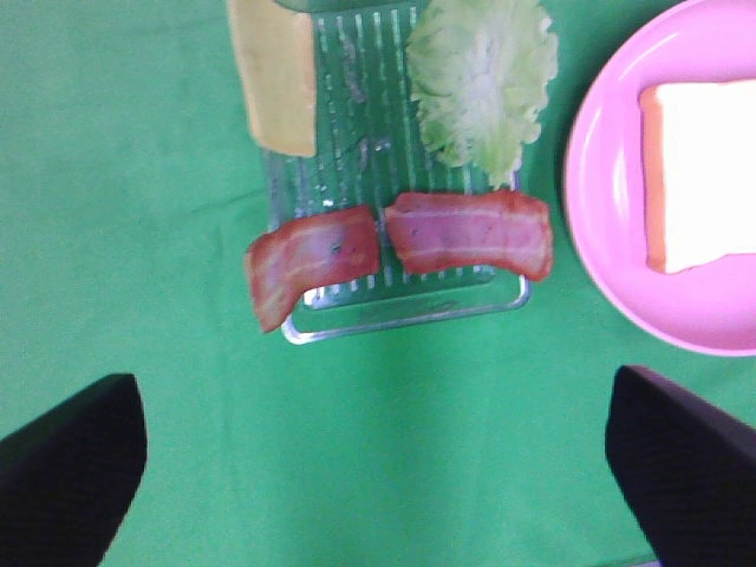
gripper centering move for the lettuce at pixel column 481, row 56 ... Right: 6.2 centimetres, up: 6.2 centimetres.
